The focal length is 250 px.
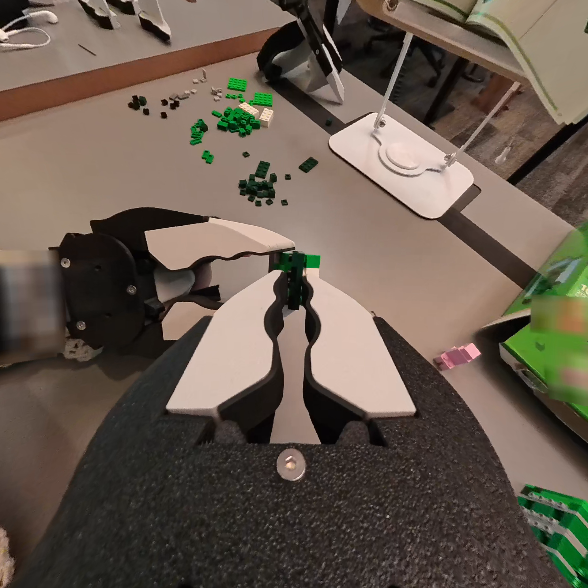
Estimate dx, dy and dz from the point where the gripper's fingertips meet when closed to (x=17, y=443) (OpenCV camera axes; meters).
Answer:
(-0.229, 0.134, 0.061)

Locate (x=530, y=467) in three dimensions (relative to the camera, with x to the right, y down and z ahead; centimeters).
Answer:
(23.7, 17.4, 24.8)

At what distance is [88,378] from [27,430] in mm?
54

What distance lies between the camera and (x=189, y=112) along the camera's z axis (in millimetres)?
408

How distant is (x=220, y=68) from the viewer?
1.552 feet

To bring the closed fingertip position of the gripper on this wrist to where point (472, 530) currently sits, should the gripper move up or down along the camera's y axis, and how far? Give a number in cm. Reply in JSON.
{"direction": "down", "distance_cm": 4.9}

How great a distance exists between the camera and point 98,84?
389mm

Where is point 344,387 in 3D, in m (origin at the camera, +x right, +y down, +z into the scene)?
(0.014, 0.026, 0.069)

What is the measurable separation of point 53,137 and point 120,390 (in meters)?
0.377

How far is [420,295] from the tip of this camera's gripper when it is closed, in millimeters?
239

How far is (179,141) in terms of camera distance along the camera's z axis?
0.378m

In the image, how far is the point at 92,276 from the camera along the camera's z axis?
0.154m

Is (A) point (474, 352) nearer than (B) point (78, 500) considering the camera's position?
No

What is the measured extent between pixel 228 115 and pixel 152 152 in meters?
0.140

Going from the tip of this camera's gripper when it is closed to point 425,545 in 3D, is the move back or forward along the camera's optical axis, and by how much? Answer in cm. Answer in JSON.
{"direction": "back", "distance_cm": 10.3}

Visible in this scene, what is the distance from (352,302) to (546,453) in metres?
0.324

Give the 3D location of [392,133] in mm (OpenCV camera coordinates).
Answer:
(179, -292, 448)

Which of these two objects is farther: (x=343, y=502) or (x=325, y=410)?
(x=325, y=410)

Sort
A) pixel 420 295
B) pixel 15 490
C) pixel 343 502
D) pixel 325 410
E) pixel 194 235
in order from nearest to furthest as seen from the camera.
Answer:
pixel 343 502, pixel 325 410, pixel 194 235, pixel 15 490, pixel 420 295

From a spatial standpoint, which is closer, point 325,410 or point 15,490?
point 325,410

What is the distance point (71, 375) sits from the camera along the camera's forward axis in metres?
0.230

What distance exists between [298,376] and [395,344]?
189mm

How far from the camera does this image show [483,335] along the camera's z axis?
11.98 inches

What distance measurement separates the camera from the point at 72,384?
227 mm

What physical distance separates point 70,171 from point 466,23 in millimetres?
499

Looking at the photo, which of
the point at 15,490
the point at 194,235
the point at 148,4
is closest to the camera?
the point at 194,235

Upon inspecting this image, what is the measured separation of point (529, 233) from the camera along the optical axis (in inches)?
15.43
